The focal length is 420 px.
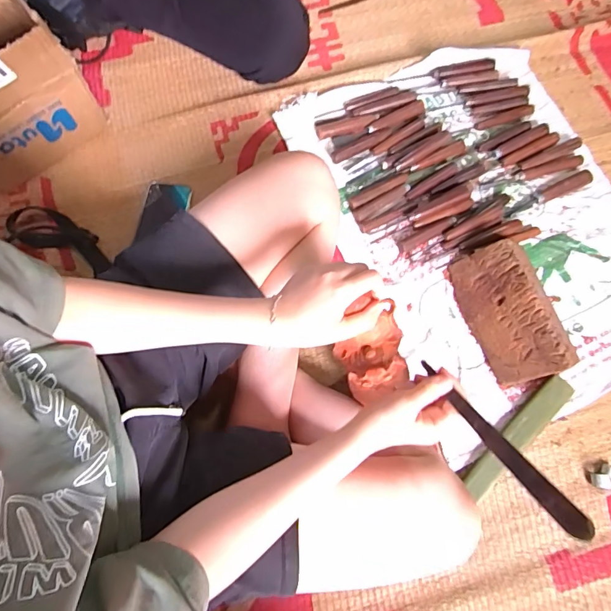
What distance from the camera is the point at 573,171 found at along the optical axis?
2.355 ft

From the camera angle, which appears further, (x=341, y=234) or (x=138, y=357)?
(x=341, y=234)

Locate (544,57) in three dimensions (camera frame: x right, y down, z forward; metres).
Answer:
(0.460, -0.477, 0.798)

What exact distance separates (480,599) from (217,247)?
579 mm

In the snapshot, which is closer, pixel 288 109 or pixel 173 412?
pixel 173 412

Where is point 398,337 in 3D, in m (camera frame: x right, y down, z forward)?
(0.105, 0.036, 0.469)

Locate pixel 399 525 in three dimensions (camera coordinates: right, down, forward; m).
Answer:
(0.108, 0.253, 0.477)

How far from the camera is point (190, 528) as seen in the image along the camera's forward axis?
37.7cm

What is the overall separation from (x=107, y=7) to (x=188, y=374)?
0.736 meters

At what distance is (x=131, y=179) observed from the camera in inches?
29.36

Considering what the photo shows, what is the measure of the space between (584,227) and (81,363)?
0.771m

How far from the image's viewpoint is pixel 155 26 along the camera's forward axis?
0.782m

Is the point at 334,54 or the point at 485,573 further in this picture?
the point at 334,54

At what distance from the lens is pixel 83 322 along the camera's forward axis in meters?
0.385

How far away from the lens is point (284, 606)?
1.852 feet

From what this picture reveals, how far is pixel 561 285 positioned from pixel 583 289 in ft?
0.107

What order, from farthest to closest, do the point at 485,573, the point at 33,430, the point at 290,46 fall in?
the point at 290,46 → the point at 485,573 → the point at 33,430

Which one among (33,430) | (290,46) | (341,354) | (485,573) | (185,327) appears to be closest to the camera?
(33,430)

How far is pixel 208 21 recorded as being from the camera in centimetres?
68.8

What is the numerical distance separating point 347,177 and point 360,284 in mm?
400

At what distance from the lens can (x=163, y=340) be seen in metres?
0.419

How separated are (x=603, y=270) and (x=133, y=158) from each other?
833 millimetres

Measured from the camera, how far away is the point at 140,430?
1.258 feet
